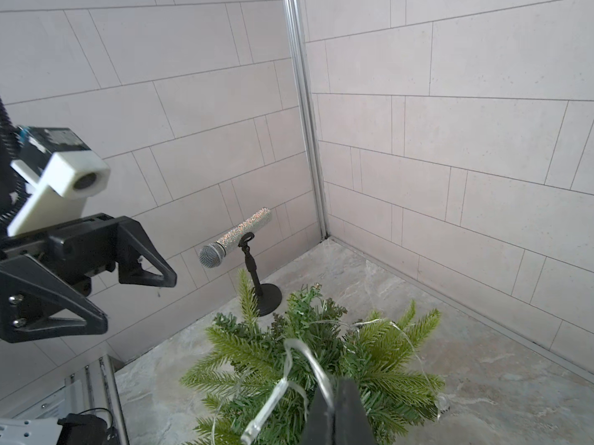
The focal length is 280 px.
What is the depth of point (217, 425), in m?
0.279
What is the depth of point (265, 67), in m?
0.754
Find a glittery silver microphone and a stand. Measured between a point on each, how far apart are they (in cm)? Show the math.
Glittery silver microphone: pixel (212, 253), depth ≈ 61.4 cm
Stand: pixel (268, 293), depth ≈ 82.8 cm
Gap in the image plane ≈ 14.4 cm
Depth gap = 82.8 - 61.4 = 21.4 cm
Straight-line distance = √(gap in the image plane² + depth gap²) = √(14.4² + 21.4²) = 25.8 cm
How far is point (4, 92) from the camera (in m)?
0.482
